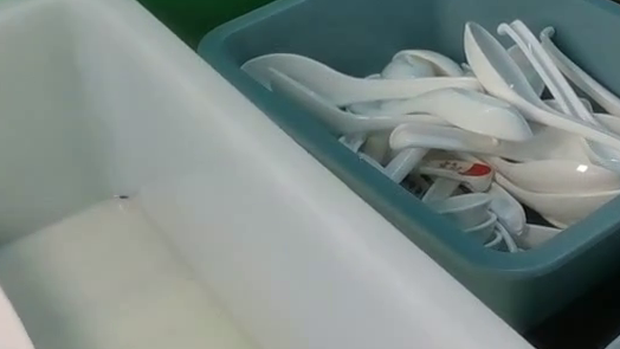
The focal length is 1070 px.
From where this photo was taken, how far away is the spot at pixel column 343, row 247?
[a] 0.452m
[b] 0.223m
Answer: a
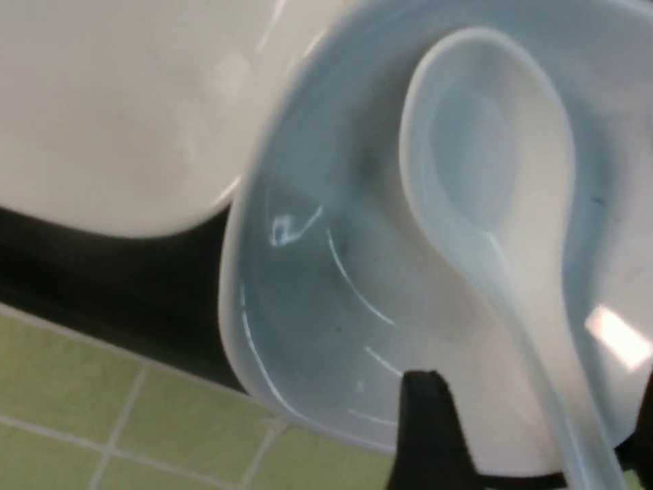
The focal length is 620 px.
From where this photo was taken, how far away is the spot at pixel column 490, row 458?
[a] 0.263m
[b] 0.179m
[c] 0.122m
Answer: b
